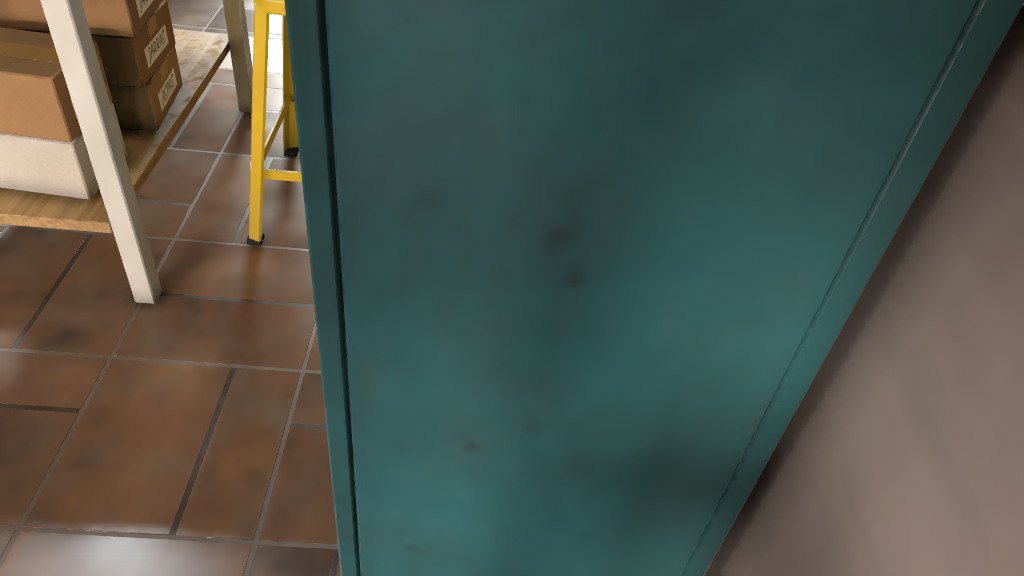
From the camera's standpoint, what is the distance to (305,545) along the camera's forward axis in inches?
44.80

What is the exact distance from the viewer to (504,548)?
2.079ft

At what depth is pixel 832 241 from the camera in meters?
0.413

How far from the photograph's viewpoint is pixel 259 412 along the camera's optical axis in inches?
51.46

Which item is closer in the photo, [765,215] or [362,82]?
[362,82]

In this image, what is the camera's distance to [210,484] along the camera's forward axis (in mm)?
1196

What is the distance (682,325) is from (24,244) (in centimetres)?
155.8

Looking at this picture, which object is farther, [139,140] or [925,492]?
[139,140]

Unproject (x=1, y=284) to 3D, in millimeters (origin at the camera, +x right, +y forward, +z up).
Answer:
(-985, 1467, 7)

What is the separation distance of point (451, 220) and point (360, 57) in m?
0.099

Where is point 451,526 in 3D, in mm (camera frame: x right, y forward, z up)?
(-49, 611, -192)

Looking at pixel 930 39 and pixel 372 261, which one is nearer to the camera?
pixel 930 39

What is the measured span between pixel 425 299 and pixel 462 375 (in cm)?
6.9

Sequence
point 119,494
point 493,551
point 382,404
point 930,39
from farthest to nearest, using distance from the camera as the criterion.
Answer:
point 119,494, point 493,551, point 382,404, point 930,39

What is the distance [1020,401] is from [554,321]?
0.767ft

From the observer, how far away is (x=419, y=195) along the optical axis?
39.5 centimetres

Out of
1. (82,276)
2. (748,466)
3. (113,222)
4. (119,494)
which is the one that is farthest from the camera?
(82,276)

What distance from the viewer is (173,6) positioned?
2444 millimetres

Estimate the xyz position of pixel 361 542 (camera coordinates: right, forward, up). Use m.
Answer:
(-0.124, 0.629, -0.210)

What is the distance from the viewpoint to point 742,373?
1.594 ft

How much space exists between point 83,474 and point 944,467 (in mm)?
1215

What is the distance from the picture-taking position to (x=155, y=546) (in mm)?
1112

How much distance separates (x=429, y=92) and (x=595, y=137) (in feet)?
0.272
